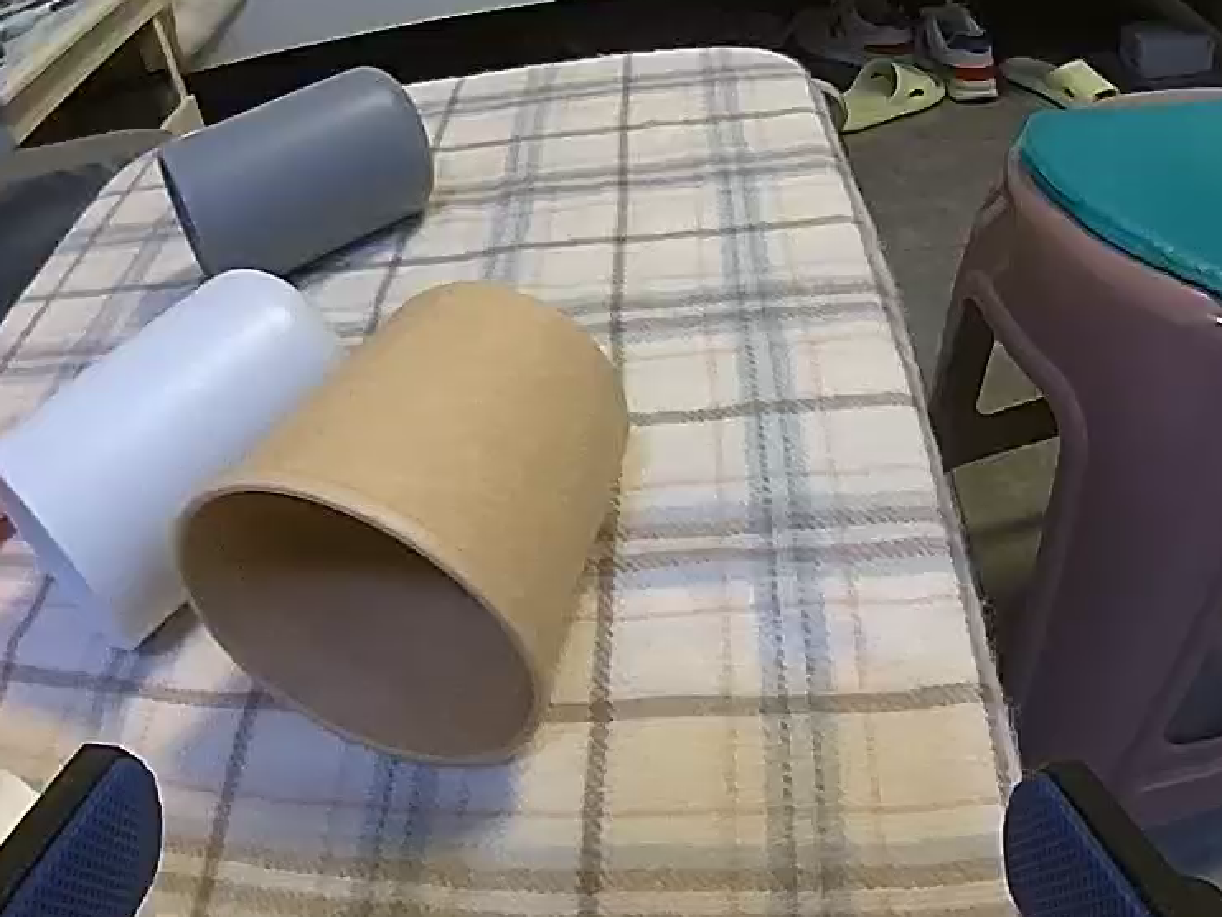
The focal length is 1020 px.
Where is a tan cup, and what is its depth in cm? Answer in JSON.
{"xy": [444, 507], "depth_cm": 19.0}
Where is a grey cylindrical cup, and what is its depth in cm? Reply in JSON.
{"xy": [279, 187], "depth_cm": 37.0}
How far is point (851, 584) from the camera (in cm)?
25.1
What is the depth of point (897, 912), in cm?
18.8
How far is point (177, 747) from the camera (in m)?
0.245
